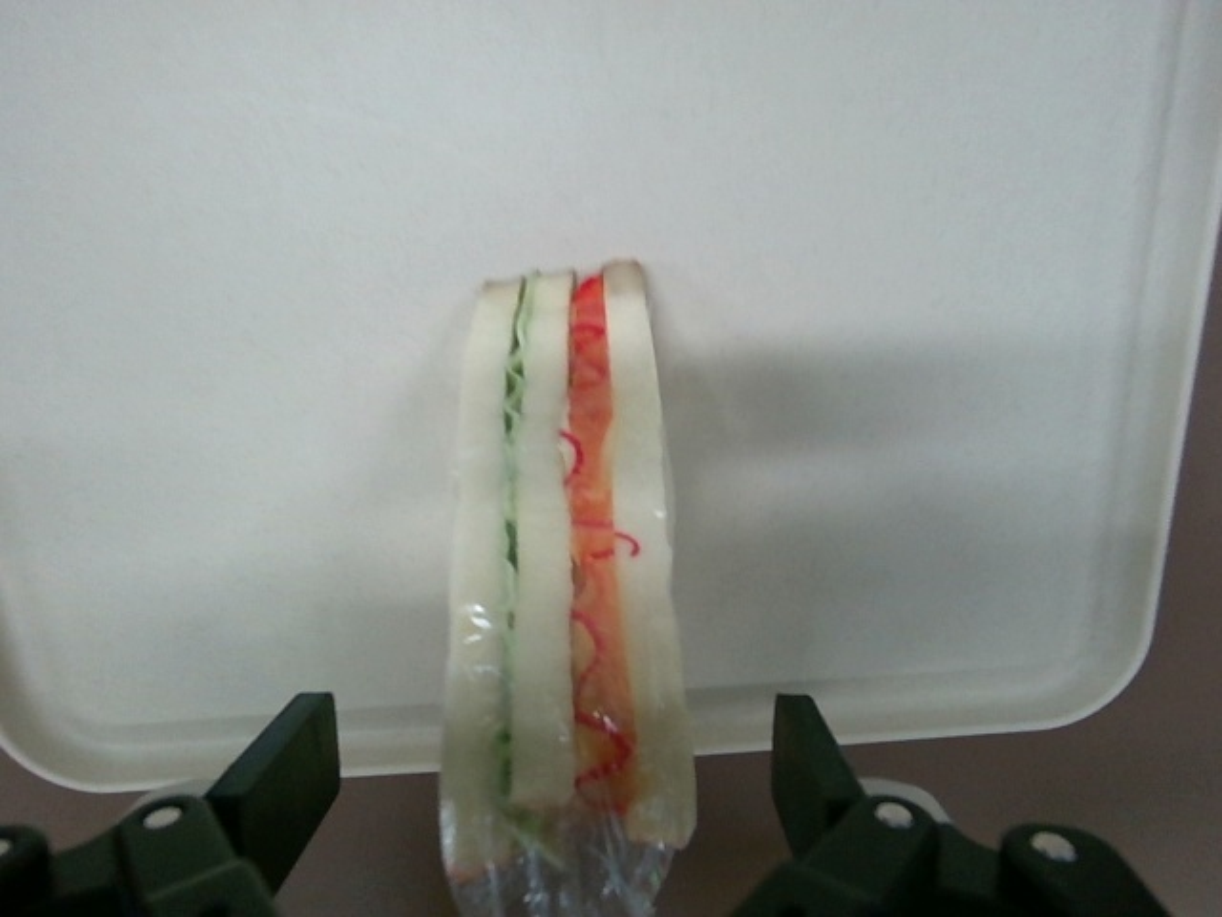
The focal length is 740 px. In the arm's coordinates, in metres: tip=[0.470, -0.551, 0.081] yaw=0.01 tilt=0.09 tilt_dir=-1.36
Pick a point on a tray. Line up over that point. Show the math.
Tray: at (919, 228)
Spot straight below the gripper: (561, 705)
Offset right in the picture ~ 0.103 m
Offset up in the picture ~ 0.104 m
Picture right, in the arm's axes = (cos(yaw), sin(yaw)) = (cos(0.01), sin(0.01)) = (1.000, 0.010)
Picture up, in the arm's axes = (-sin(yaw), cos(yaw)) = (-0.010, 1.000)
Move = offset right * picture right + offset up * picture up = 0.103 * (1.000, 0.010) + 0.104 * (-0.010, 1.000) = (0.102, 0.105) m
Goal = tip + move = (0.470, -0.551) + (0.102, 0.105) = (0.572, -0.446) m
Distance to move = sqrt(0.102**2 + 0.105**2) = 0.146 m
Lined up before the move (within 0.02 m)? 0.146 >= 0.02, so no
